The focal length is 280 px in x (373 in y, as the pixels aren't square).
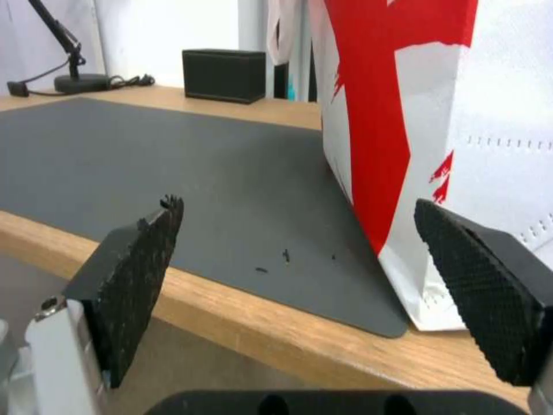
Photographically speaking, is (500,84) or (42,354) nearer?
(42,354)

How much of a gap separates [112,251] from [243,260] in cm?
17.2

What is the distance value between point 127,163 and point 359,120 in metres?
0.363

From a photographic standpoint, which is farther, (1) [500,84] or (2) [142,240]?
(1) [500,84]

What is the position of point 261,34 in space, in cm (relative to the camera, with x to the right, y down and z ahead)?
(-5.4, -44.7, 94.8)

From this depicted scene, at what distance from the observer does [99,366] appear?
0.246 ft

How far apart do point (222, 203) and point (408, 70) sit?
235mm

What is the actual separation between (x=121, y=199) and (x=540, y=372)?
383 millimetres

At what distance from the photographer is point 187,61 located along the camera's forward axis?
0.752 metres

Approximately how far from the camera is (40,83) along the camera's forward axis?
3.526 feet

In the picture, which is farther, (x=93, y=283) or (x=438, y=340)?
(x=438, y=340)

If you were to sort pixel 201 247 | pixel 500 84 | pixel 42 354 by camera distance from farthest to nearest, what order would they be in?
pixel 201 247, pixel 500 84, pixel 42 354

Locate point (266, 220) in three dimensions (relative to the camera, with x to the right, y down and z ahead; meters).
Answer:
(-0.012, 0.011, 0.311)

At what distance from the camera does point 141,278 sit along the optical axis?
9.3 centimetres

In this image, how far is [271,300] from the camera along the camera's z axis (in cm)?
21.9

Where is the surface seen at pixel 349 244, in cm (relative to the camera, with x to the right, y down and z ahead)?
(7.1, 2.7, 27.4)

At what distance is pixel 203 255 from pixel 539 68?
0.833 feet

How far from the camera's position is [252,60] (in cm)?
72.3

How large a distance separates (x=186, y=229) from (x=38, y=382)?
241 mm

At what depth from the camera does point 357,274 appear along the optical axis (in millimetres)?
241

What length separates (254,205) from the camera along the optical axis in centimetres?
33.6

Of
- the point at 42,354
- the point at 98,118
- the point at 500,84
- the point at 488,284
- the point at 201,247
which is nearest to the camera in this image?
the point at 42,354

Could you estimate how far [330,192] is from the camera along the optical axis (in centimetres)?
35.9
